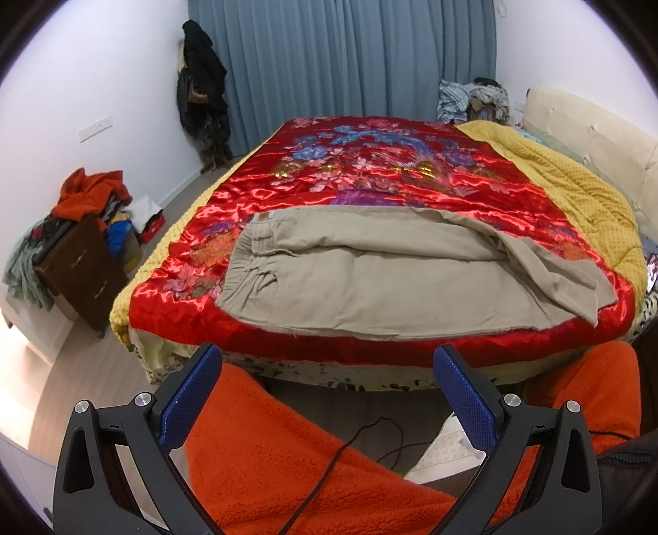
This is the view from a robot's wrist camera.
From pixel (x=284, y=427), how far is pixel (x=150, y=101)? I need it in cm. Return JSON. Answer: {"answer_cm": 244.5}
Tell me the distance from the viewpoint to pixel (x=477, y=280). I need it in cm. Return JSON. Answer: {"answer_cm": 39.9}
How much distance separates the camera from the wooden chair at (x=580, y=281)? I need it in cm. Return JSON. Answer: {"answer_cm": null}
